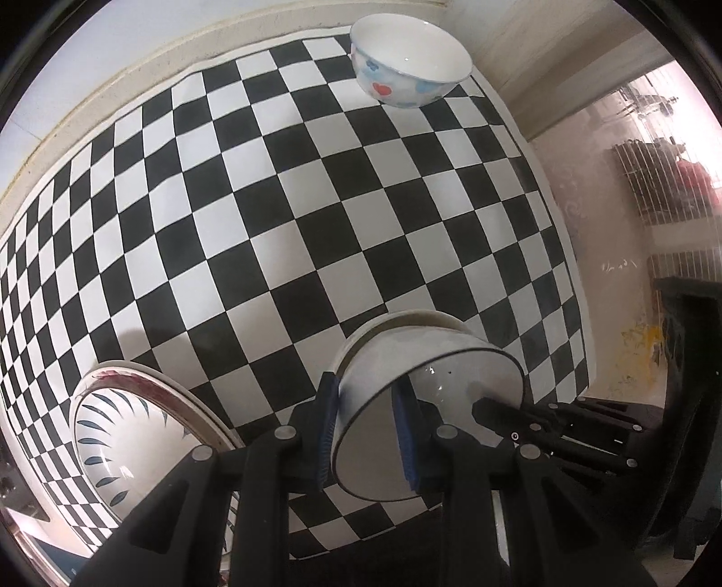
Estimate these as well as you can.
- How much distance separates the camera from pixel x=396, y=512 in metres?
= 0.216
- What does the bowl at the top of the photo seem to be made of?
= It seems to be made of glazed ceramic.
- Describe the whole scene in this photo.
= A black gripper reaches in from the bottom and holds a tilted white bowl with a dark rim over a checkered surface. A stack of plates or shallow dishes sits at the lower left, and another bowl with a colorful design stands near the top. Pale walls border the surface, and a wire rack is visible at the right.
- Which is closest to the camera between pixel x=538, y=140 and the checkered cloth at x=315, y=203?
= checkered cloth at x=315, y=203
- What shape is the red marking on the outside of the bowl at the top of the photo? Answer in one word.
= Heart
